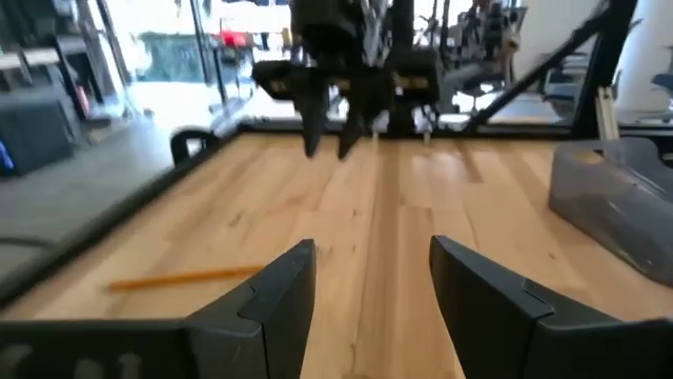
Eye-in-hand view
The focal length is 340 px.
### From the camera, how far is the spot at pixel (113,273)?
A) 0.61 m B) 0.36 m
B) 0.36 m

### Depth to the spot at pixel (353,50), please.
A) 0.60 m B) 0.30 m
B) 0.30 m

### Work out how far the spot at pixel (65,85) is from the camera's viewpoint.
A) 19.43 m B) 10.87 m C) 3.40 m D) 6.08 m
C) 3.40 m

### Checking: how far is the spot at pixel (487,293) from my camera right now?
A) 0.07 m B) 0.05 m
A) 0.07 m

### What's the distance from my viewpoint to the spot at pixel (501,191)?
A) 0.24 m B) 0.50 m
B) 0.50 m

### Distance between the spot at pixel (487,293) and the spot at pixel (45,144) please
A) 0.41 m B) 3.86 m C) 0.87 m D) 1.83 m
B) 3.86 m

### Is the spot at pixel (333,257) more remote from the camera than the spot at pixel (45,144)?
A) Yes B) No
B) No

